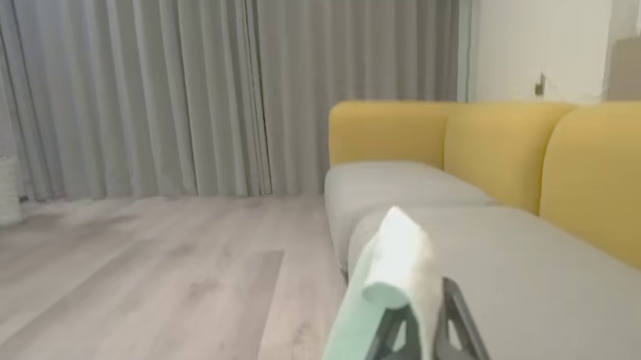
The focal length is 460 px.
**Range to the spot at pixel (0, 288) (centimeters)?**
186.3 centimeters.

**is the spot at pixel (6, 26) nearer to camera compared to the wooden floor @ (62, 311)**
No.

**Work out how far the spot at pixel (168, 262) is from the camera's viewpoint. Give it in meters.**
2.065 meters.

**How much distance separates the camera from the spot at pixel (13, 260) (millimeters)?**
2199 millimeters.

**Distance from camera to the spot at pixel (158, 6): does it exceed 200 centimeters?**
Yes.

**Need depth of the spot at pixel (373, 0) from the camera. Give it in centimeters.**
337.5 centimeters.

